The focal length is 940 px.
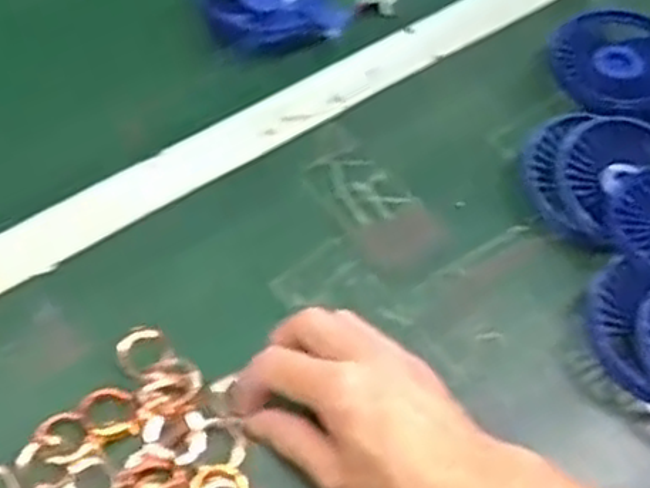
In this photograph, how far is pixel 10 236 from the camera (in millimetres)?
545

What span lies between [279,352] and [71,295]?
0.14 metres

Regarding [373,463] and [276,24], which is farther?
[276,24]

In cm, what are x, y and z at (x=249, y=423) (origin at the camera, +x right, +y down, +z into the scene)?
(-3.8, 9.0, 47.2)

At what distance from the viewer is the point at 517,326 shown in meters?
0.52

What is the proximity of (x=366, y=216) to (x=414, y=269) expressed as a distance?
4.5 cm

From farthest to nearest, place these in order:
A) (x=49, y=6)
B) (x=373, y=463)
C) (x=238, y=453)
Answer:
(x=49, y=6)
(x=238, y=453)
(x=373, y=463)

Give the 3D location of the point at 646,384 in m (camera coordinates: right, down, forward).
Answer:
(0.168, 0.074, 0.487)

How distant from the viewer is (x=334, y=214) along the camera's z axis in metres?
0.56

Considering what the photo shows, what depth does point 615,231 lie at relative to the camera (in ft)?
1.70

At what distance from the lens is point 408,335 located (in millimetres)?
516

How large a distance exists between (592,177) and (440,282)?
4.48 inches

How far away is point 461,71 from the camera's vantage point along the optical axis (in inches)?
25.43

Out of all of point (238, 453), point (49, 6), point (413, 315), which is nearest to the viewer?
point (238, 453)

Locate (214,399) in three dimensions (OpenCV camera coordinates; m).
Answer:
(-0.057, 0.080, 0.483)

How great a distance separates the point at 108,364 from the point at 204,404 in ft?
0.18

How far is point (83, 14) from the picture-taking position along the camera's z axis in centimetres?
85.5

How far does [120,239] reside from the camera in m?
0.55

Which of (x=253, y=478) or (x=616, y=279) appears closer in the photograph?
(x=253, y=478)

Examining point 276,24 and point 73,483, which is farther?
point 276,24

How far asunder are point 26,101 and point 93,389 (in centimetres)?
44.7

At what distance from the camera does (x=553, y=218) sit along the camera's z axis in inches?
21.43

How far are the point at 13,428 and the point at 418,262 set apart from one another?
237 millimetres
